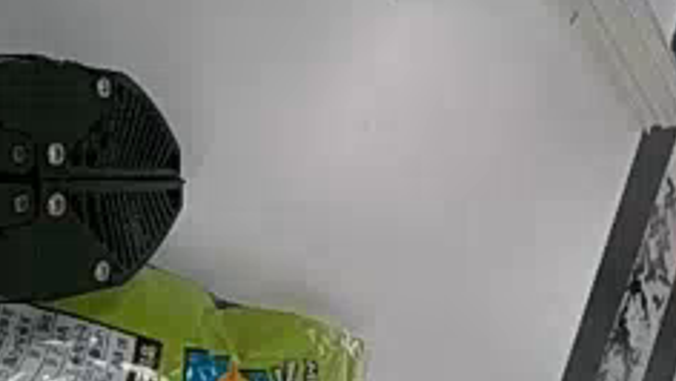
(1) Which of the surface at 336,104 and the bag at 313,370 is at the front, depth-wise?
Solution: Going with the bag at 313,370.
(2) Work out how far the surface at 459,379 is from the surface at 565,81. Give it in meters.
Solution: I'd say 0.203 m.
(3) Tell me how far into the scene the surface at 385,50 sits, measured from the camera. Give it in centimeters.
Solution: 29.7 cm or so.
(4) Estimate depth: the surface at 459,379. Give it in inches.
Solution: Depth: 14.2 in.
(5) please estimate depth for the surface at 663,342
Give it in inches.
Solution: 98.6 in, roughly.
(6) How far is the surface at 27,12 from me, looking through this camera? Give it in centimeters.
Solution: 19.8 cm.
